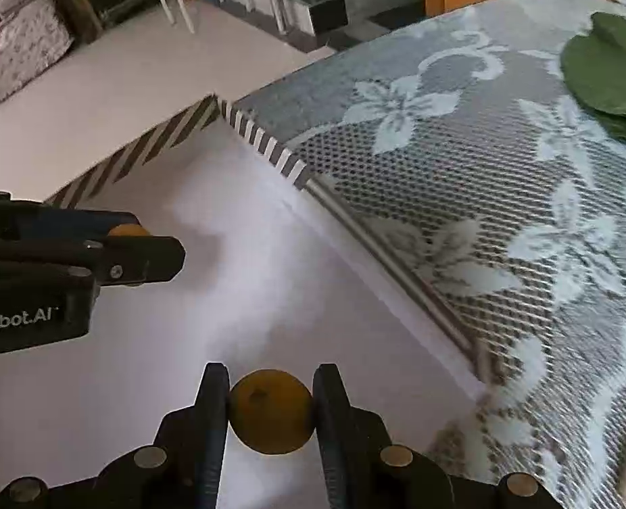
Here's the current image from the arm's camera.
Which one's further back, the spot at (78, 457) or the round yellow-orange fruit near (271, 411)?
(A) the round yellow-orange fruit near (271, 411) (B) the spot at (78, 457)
B
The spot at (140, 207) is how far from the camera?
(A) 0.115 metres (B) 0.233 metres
B
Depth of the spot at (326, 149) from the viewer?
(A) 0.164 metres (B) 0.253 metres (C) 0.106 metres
B
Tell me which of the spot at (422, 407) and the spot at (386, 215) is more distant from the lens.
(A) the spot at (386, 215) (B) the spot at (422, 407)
A
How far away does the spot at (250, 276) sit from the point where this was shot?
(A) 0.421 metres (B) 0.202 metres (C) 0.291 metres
B
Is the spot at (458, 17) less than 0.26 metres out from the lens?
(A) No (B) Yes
A
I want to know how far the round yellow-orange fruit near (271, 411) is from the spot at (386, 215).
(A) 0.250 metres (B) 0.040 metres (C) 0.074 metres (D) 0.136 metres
D
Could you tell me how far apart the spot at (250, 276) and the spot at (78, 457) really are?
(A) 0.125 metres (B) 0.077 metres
A
